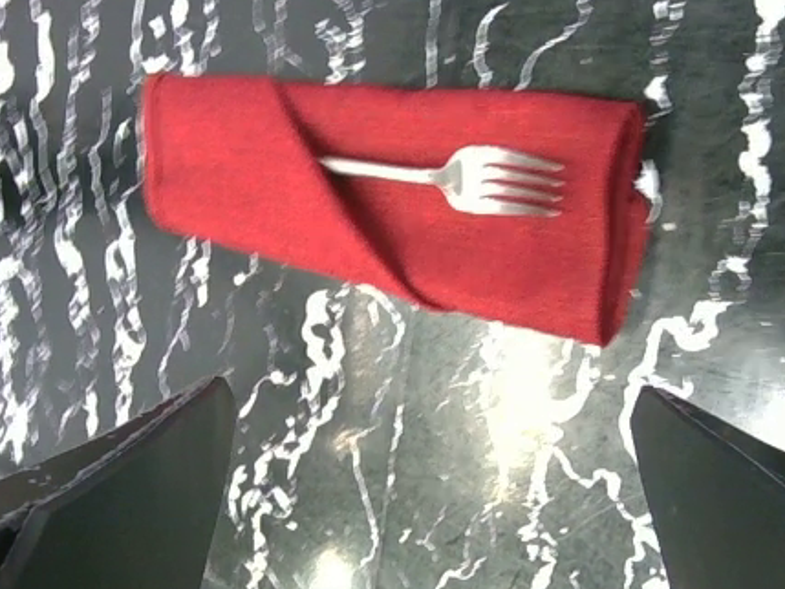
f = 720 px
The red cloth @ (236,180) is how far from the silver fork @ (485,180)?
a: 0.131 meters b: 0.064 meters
a: 0.131 meters
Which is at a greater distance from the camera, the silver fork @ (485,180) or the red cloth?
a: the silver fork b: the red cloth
b: the red cloth
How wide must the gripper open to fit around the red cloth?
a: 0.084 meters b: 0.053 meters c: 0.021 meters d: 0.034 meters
a: 0.084 meters
